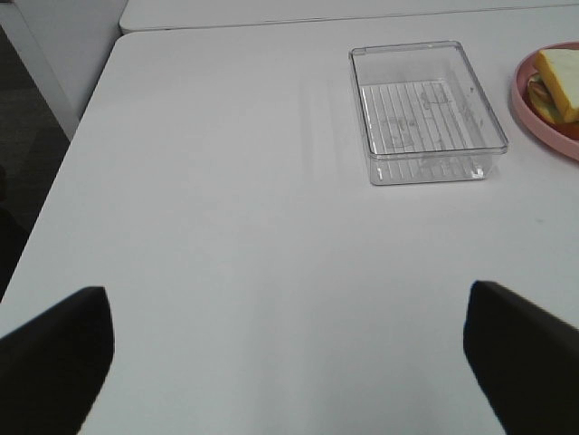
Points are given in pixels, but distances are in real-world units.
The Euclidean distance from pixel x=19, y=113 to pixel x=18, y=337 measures 206.7 cm.
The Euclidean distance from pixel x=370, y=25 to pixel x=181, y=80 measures 29.1 cm.
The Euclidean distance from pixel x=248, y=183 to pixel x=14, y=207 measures 135.0 cm.
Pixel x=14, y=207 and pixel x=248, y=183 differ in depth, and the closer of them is pixel x=248, y=183.
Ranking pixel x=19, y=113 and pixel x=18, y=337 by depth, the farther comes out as pixel x=19, y=113.
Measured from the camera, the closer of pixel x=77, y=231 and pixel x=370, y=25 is pixel x=77, y=231.
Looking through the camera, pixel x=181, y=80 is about 61.0 cm away.
